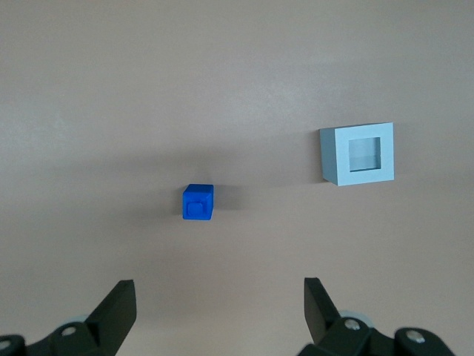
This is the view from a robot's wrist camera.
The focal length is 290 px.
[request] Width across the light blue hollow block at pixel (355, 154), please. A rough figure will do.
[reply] 11 cm
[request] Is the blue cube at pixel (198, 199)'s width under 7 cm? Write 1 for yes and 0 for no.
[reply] 1
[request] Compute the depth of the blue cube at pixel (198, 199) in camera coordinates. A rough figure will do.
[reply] 46 cm
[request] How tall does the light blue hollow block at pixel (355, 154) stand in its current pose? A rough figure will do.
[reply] 8 cm
